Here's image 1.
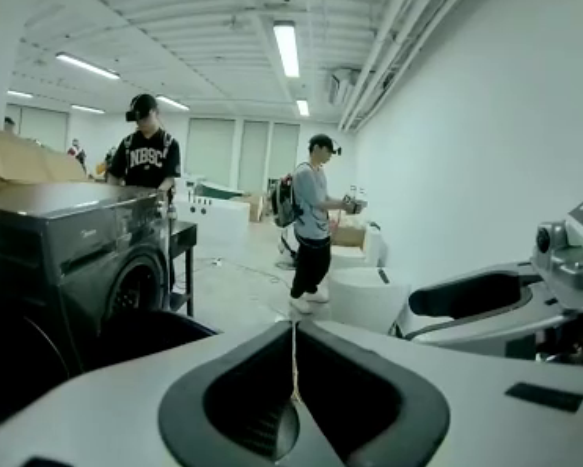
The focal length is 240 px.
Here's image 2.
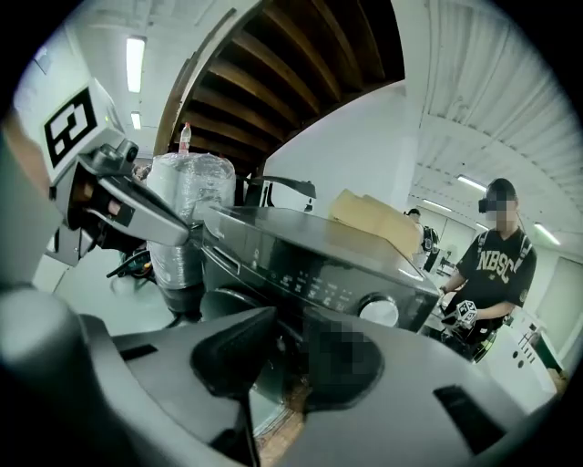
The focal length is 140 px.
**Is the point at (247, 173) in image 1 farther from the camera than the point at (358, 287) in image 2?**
Yep.

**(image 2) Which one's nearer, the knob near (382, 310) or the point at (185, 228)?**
point at (185, 228)

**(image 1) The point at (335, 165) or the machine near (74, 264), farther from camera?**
point at (335, 165)

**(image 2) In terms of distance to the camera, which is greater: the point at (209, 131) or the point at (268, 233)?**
point at (209, 131)

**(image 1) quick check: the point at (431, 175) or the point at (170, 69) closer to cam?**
point at (431, 175)

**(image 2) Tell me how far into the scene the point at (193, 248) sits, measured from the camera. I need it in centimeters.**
74

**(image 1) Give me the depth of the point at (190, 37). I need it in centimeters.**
230

